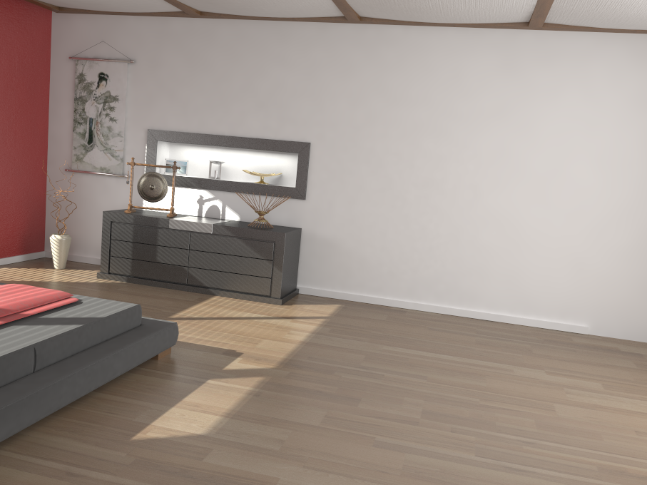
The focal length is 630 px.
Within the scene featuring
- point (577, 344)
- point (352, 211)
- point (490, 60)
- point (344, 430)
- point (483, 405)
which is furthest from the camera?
point (352, 211)

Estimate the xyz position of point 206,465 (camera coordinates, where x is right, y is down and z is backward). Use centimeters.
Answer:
(-45, 86, -243)

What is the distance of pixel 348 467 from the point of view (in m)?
2.53

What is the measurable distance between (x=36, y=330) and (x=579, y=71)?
14.4 ft

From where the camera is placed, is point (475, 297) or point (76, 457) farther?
point (475, 297)

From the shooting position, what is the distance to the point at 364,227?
5.62m

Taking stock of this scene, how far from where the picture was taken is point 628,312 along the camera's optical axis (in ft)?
17.0

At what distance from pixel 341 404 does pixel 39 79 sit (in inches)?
184

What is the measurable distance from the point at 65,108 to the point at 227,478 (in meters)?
4.93

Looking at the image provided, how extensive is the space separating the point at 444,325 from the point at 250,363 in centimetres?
198

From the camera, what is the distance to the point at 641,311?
16.9ft

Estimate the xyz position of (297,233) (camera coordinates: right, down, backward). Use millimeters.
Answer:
(-232, -78, -5550)

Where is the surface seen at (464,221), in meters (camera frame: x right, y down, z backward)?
(1.20, -0.18, -5.41)

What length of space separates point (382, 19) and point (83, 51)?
2957 mm

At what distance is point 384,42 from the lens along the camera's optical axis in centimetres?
542

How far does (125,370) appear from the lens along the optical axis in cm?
319

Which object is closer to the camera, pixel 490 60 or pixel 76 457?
pixel 76 457

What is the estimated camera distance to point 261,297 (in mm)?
5286

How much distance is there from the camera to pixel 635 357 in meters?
4.67

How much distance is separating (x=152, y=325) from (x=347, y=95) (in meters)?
2.86

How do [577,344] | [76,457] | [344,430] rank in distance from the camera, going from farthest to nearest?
[577,344]
[344,430]
[76,457]

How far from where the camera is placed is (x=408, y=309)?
18.3 ft

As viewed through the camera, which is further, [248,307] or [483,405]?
[248,307]
